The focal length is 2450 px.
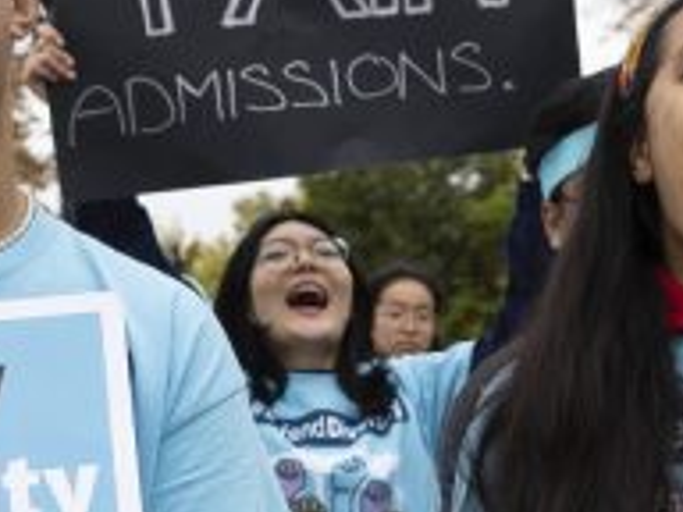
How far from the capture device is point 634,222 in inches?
123

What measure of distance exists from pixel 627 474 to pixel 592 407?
0.11 meters

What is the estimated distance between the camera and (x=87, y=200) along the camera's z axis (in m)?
4.88

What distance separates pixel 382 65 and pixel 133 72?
486 mm

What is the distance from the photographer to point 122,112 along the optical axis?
16.1 feet

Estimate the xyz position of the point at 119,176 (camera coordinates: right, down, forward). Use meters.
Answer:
(-0.42, -0.15, 4.83)

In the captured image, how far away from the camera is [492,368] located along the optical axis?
3153 millimetres

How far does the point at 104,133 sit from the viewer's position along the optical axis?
4.87 meters

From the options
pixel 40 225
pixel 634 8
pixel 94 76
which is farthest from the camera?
pixel 634 8

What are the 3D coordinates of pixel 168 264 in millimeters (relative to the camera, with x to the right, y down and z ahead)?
(-364, 19, 5377)

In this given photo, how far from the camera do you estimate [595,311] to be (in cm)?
303

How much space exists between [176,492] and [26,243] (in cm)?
34

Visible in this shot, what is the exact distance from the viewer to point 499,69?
4.93 m

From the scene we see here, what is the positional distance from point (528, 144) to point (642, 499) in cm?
196

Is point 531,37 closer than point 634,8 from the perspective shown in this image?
Yes

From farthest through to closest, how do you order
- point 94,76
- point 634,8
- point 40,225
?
point 634,8, point 94,76, point 40,225

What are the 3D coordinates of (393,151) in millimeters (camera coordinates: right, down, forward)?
(102, -207, 4878)

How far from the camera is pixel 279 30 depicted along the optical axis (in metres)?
4.98

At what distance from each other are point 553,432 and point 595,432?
6cm

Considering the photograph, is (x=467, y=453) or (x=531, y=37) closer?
(x=467, y=453)

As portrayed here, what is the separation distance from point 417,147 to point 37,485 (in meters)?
2.49

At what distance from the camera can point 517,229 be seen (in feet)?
14.9
